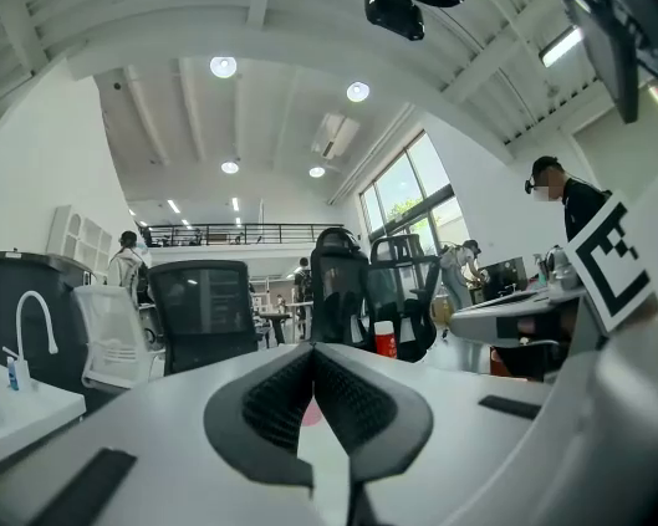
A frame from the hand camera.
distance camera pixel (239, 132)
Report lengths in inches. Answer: Somewhere near 161.0 in.
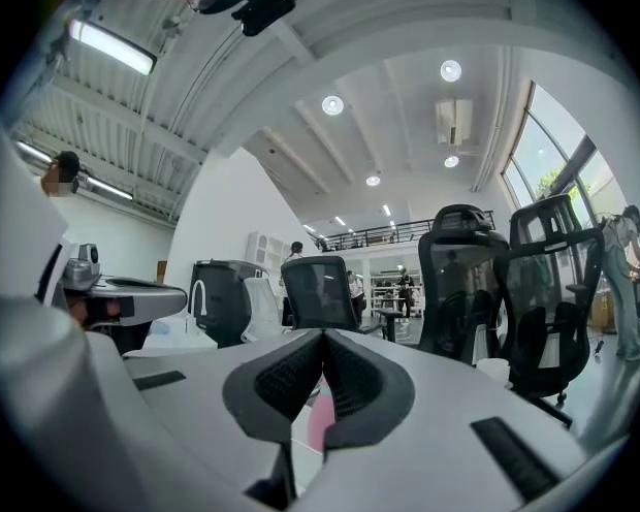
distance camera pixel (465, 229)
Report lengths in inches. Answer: Somewhere near 18.0 in.
